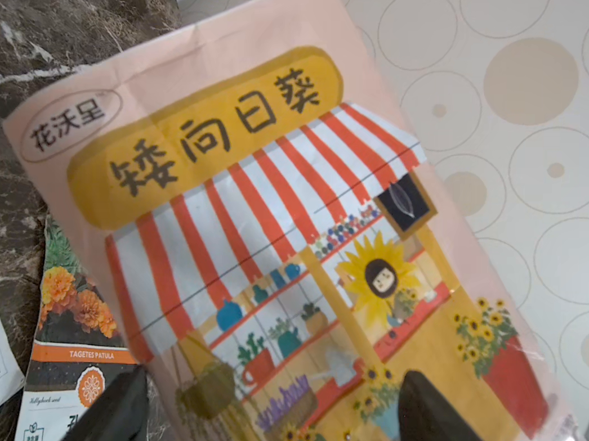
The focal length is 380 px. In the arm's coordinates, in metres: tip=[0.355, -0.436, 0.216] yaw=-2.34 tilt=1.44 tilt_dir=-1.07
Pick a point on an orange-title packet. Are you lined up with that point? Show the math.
Orange-title packet: pixel (225, 163)
Spot straight below the gripper: (268, 392)
Offset right in the image: about -0.035 m
Offset up in the image: about 0.043 m
Image right, in the arm's axes = (cos(yaw), sin(yaw)) = (cos(-2.34), sin(-2.34)) = (-0.696, -0.718)
Image up, in the arm's axes = (-sin(yaw), cos(yaw)) = (0.718, -0.696)
Move = offset right * image right + offset up * image up = -0.035 * (-0.696, -0.718) + 0.043 * (0.718, -0.696) = (0.055, -0.005) m
New position = tip + move = (0.355, -0.436) + (0.055, -0.005) = (0.410, -0.441) m
Distance to move = sqrt(0.055^2 + (-0.005)^2) = 0.055 m
Lined up (within 0.02 m)? 0.055 >= 0.02, so no
